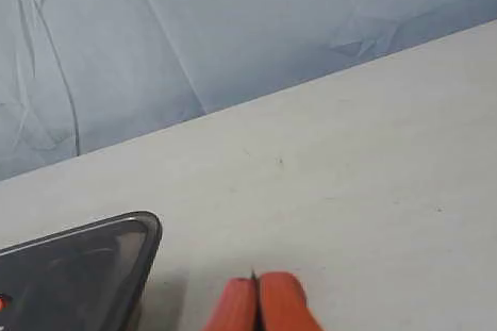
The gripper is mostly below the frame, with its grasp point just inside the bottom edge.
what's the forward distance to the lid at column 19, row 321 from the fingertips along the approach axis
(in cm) 19.4
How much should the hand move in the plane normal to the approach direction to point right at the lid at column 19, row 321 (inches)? 6.1 left, 5.5 down
